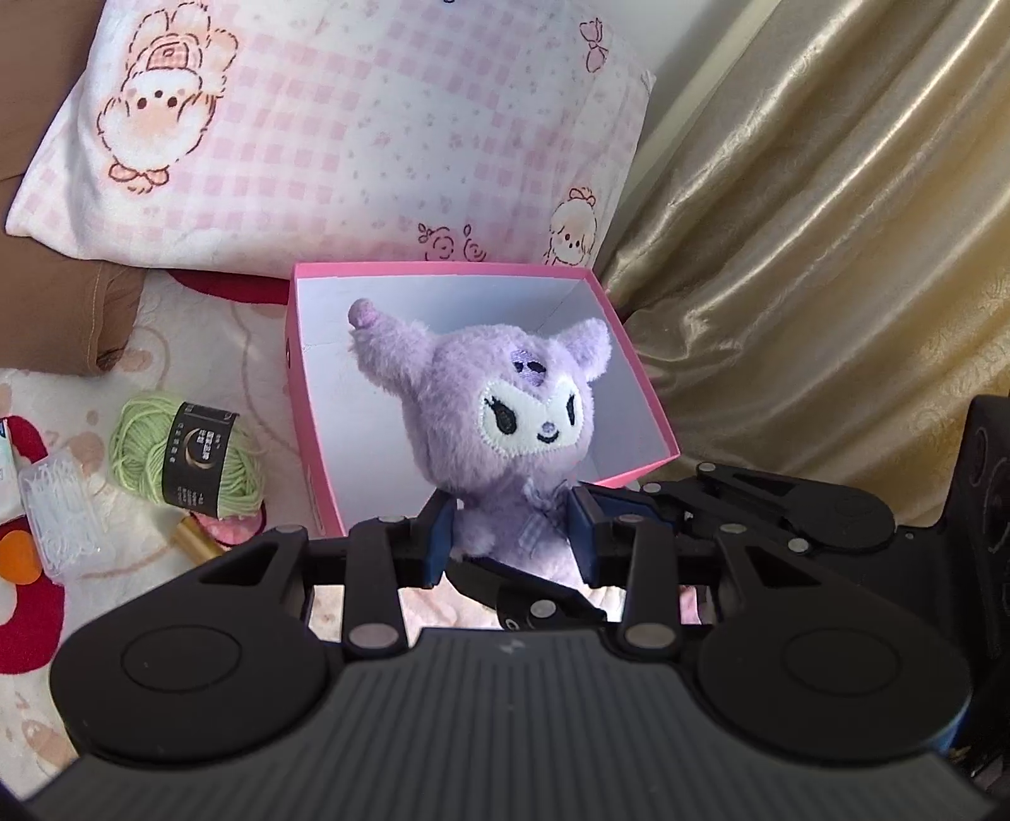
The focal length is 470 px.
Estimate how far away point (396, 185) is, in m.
0.396
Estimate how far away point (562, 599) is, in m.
0.112
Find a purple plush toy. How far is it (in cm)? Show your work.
Location: (496, 400)
Endpoints: (461, 554), (480, 326)
Size in the image = √((480 − 461)² + (554 − 326)²) = 229 px
True size ≈ 7.1 cm
Depth = focal length × true size / size in the image = 470 × 7.1 / 229 = 14.6 cm
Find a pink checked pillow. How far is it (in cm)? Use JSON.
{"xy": [250, 135], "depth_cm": 28.1}
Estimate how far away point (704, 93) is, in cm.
69.8
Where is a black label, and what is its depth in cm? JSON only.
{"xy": [197, 437], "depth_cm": 25.5}
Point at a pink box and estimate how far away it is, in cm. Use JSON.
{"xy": [363, 474], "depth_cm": 36.4}
